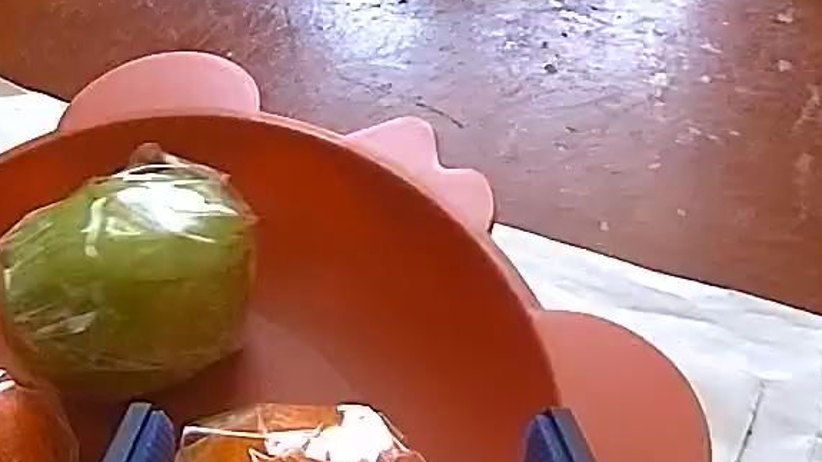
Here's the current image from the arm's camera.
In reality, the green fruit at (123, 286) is 51 mm wide.
